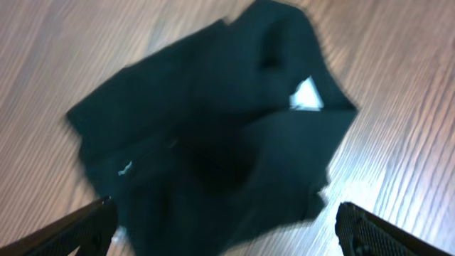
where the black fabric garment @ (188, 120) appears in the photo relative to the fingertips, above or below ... above
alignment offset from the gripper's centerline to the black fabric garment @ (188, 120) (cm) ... 4.0 to the left and 2.4 down
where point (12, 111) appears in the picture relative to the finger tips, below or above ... above
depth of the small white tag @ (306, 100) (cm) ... 23.9
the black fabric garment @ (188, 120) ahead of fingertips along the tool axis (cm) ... 14.5
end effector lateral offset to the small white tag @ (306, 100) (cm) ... 8.1 to the right
